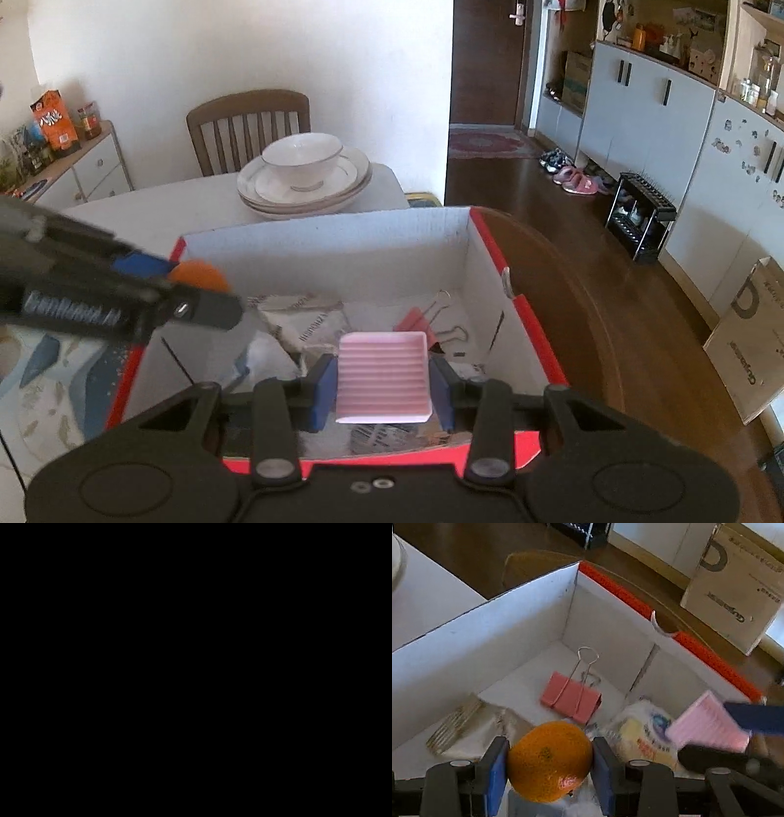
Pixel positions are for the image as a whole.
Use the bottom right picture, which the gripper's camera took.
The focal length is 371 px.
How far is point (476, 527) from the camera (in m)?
1.945
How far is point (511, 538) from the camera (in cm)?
194.1
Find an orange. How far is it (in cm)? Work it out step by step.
Position in the image: (549, 761)
Edges: (515, 790), (584, 733)
Apparent size = sqrt((584 - 515)^2 + (790 - 733)^2) = 89 px
Physical size: about 3.2 cm
Distance from the camera = focal length * physical size / apparent size = 371 * 3.2 / 89 = 13.3 cm
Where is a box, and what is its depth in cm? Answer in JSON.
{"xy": [435, 644], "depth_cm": 27.1}
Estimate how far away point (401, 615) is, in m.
0.418
